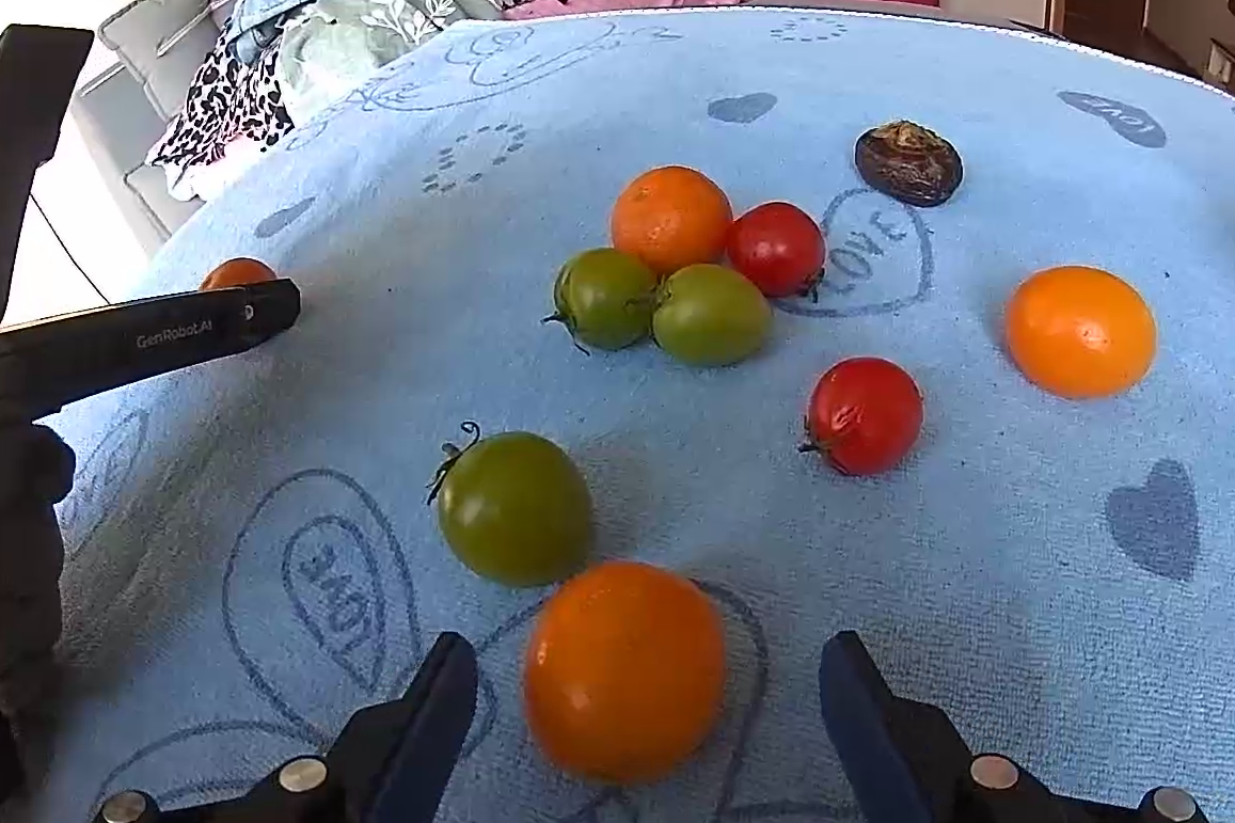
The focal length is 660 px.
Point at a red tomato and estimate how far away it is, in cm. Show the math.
Location: (866, 402)
Edge pixels: (817, 384), (911, 446)
Span in the image = sqrt((911 - 817)^2 + (446 - 384)^2) = 113 px
Physical span ≈ 2.6 cm
Depth = focal length * physical span / span in the image = 660 * 2.6 / 113 = 15.2 cm
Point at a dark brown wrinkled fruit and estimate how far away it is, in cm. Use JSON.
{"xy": [907, 161], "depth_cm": 20.2}
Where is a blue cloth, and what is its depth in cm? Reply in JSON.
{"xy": [1198, 581], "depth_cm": 11.6}
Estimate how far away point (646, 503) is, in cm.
15.7
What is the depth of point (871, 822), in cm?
8.2
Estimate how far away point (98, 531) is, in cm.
18.0
